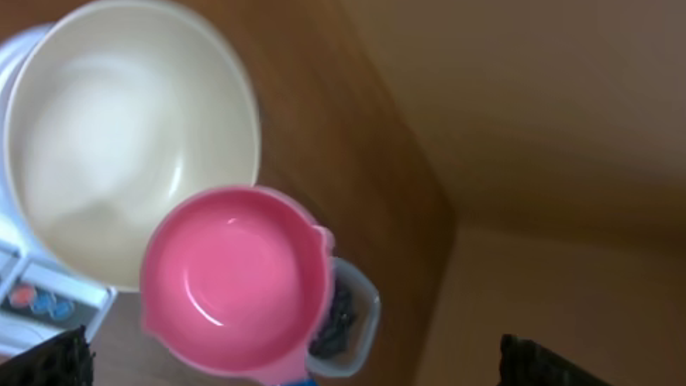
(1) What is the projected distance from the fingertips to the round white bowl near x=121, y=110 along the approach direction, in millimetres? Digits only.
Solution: 234
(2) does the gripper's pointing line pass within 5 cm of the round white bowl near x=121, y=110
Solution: No.
